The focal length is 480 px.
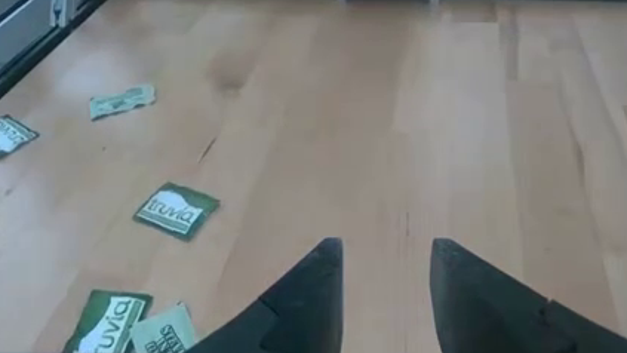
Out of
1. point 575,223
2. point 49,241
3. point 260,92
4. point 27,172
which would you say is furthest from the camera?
point 260,92

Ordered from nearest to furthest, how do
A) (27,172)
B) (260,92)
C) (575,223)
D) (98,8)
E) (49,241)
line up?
(575,223) → (49,241) → (27,172) → (260,92) → (98,8)

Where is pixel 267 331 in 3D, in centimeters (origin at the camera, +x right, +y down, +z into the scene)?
(-0.6, 2.1, 6.6)

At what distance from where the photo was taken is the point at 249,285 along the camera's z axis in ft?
0.991

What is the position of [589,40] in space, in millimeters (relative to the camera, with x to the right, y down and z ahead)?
(274, -135, 467)

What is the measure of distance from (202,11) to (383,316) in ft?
1.463

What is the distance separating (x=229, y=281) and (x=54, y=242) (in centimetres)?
13.4

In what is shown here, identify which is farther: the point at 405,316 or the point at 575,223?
the point at 575,223

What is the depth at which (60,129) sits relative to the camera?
1.430 feet

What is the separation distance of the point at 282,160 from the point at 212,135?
71mm

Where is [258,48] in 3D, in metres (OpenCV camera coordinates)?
(-0.056, -0.133, 0.510)

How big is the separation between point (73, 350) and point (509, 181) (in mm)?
304

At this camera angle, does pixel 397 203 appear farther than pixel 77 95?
No

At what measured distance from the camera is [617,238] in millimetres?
299

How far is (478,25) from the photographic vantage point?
0.506 meters

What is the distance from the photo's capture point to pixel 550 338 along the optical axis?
63 millimetres

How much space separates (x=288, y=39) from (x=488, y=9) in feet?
0.733

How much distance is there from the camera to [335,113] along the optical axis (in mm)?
420

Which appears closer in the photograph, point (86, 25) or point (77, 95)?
point (77, 95)

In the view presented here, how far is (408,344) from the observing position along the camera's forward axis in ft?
0.864

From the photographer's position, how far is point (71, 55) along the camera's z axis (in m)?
0.531

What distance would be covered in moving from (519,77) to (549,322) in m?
0.411

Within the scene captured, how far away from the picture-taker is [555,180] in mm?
340
